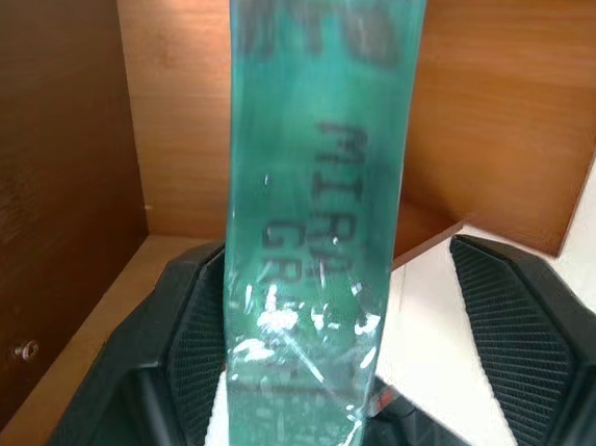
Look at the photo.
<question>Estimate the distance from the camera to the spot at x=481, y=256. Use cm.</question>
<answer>The camera is 8.9 centimeters from the spot at x=481, y=256.</answer>
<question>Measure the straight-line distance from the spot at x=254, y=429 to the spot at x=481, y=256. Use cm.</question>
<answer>About 6.4 centimeters, straight-line.</answer>
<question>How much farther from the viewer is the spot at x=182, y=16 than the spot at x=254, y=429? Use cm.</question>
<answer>12.1 centimeters more distance.</answer>
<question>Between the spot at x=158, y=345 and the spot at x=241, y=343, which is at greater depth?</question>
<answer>I'd go with the spot at x=241, y=343.</answer>
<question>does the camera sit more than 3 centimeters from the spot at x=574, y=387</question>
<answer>yes</answer>
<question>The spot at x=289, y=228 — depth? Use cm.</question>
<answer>I'd say 7.6 centimeters.</answer>
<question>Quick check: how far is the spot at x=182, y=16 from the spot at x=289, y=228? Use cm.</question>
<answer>Approximately 18.7 centimeters.</answer>
